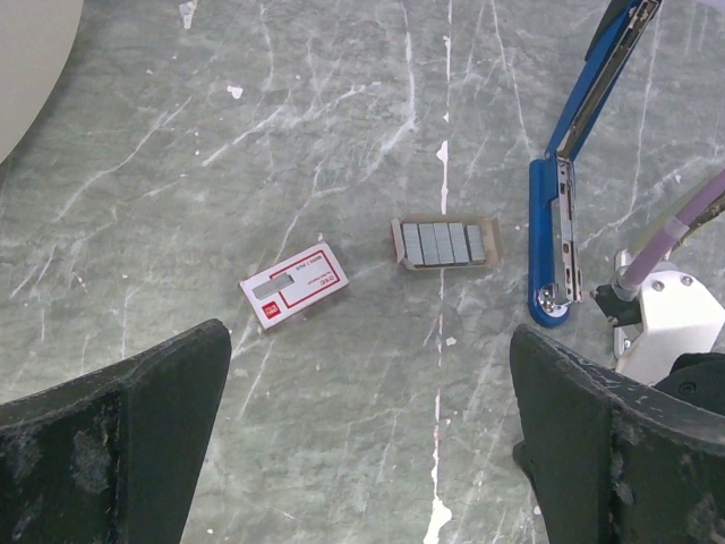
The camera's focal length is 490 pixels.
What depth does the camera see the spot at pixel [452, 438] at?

approximately 0.360 metres

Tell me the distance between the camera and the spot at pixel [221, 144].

approximately 0.379 metres

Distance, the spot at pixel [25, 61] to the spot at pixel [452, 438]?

approximately 0.395 metres

